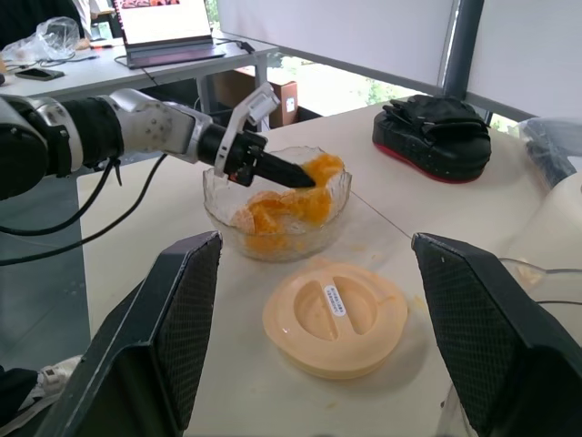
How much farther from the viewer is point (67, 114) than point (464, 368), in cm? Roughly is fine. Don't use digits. Twenty-two centimetres
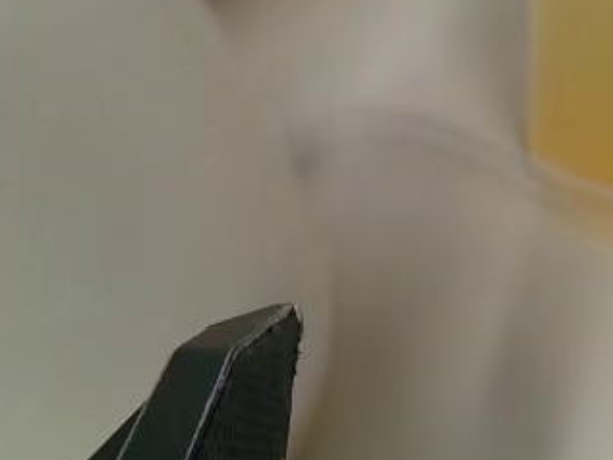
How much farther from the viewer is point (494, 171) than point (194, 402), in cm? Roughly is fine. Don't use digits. Seventeen centimetres
